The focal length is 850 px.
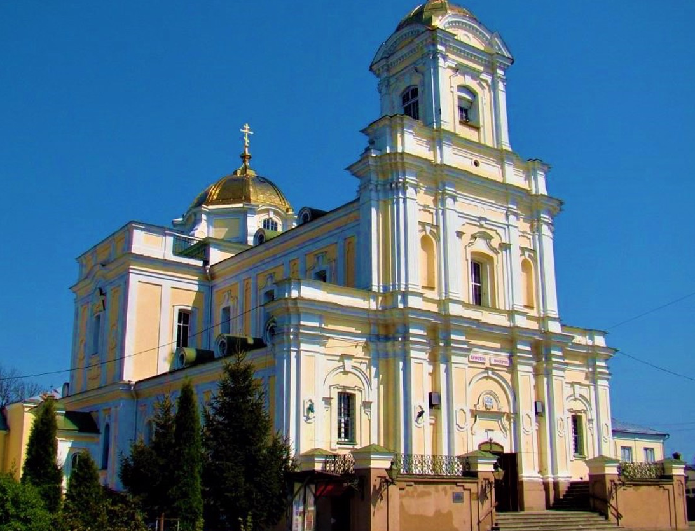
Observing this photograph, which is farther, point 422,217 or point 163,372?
point 163,372

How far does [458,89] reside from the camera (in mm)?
34375

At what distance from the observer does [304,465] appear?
2462 centimetres

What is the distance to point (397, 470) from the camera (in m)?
23.1

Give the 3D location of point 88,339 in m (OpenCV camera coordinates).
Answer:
(-12.52, 3.56, 41.32)

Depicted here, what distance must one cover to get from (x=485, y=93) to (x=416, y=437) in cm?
1498

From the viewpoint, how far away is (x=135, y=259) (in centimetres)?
3835

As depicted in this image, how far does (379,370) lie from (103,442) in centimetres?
1509

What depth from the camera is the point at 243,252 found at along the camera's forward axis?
3906 cm

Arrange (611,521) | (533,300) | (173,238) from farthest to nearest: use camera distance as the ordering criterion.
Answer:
(173,238)
(533,300)
(611,521)

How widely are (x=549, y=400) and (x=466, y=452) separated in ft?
16.2

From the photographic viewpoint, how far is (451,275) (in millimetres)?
30876

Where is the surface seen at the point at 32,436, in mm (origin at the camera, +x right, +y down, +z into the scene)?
(-9200, 4997, 25037)

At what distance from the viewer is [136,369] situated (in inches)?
1483

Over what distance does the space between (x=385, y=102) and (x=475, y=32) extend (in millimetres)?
4736

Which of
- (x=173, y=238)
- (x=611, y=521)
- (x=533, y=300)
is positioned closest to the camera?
(x=611, y=521)

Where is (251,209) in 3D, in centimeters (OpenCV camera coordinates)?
(-532, -310, 4715)

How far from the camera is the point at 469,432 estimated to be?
29.7m

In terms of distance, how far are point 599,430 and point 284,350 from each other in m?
14.9

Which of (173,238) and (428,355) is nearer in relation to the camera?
(428,355)

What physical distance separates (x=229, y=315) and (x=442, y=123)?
13.7 m

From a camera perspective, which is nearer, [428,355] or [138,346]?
[428,355]

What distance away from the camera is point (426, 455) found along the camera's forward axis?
26.7m
